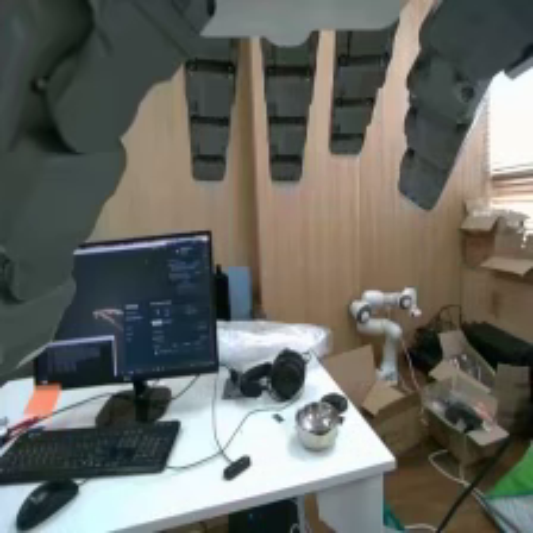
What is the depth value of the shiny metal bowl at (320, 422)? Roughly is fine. Around 31in.
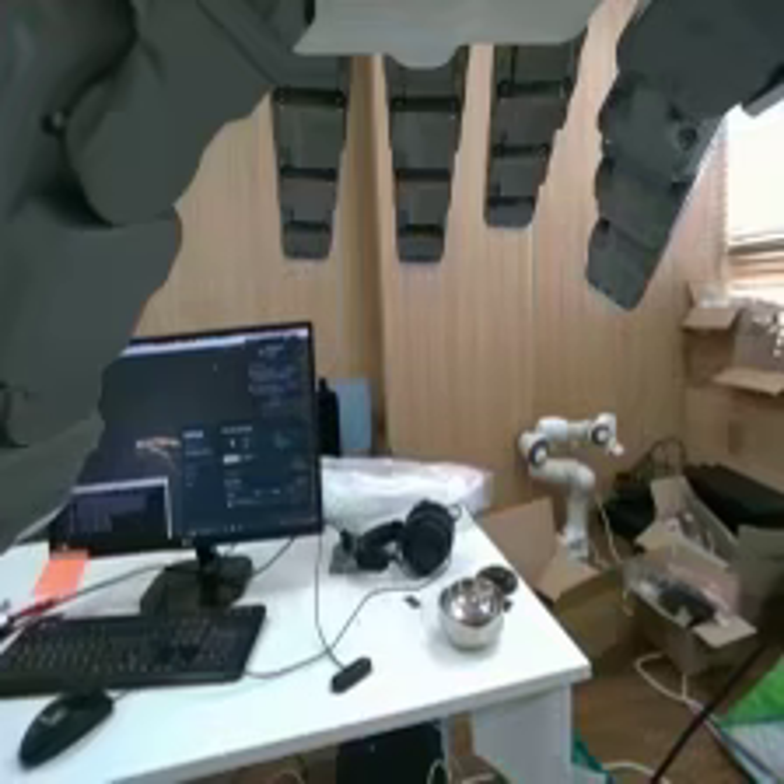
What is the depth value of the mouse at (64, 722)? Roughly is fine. Around 25in.
